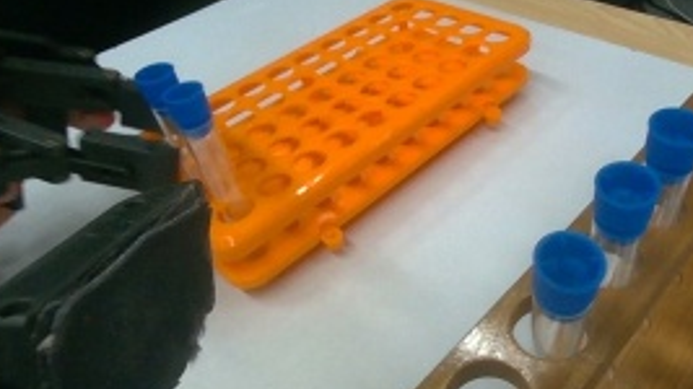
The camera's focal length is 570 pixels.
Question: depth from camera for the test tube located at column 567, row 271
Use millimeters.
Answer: 131 millimeters.

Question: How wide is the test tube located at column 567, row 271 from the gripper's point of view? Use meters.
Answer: 0.014 meters.

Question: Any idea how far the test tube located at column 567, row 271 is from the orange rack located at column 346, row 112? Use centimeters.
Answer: 22.7 centimeters.

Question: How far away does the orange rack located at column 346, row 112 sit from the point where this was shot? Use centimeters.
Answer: 33.5 centimeters.

